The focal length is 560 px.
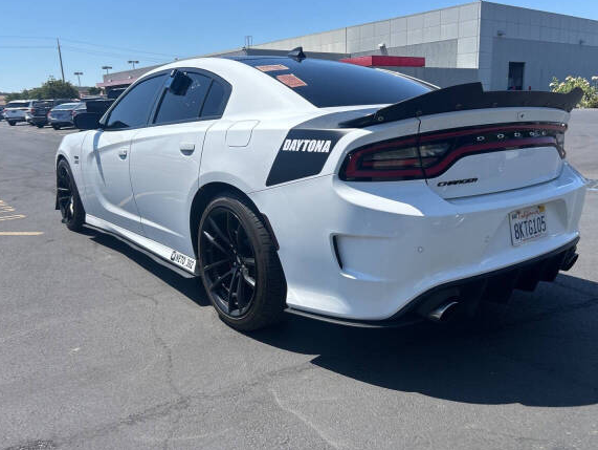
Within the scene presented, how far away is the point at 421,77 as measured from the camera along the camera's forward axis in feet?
104

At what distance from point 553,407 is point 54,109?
106 ft

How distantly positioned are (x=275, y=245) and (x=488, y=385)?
4.21 ft

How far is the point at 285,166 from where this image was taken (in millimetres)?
2854

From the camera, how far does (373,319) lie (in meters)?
2.67

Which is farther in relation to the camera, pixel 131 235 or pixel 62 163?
pixel 62 163

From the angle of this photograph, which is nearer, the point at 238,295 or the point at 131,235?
the point at 238,295

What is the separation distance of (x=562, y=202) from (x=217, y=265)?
207cm

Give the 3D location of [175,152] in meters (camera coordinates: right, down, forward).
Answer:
(-0.83, -0.48, 3.74)

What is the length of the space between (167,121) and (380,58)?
25518 millimetres

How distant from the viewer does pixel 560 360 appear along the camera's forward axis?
117 inches

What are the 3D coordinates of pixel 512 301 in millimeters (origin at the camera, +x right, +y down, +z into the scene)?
(1478, 529, 3828)

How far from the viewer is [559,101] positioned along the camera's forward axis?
310cm

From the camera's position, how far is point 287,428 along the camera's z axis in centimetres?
245

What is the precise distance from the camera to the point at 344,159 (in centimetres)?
259

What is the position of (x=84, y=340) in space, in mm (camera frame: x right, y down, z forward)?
(-1303, 699, 3427)

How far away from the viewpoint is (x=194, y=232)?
12.2ft

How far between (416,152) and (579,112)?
17.3 metres

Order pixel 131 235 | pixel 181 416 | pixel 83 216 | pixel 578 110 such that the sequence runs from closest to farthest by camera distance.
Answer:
pixel 181 416
pixel 131 235
pixel 83 216
pixel 578 110

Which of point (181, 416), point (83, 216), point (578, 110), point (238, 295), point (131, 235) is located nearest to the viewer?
point (181, 416)

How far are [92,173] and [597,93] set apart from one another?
2343 centimetres

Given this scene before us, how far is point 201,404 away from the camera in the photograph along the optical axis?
266cm
